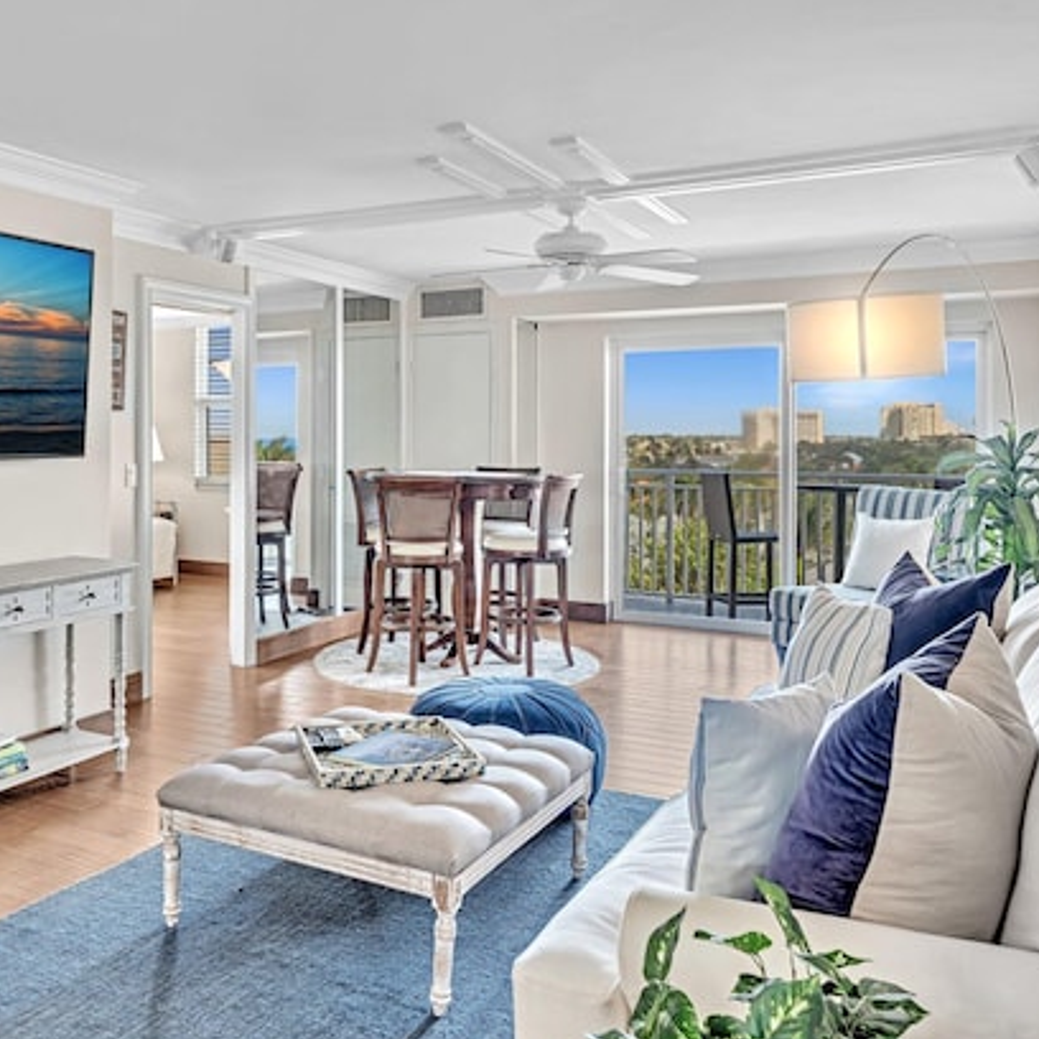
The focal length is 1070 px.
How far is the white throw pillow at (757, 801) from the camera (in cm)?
174.4
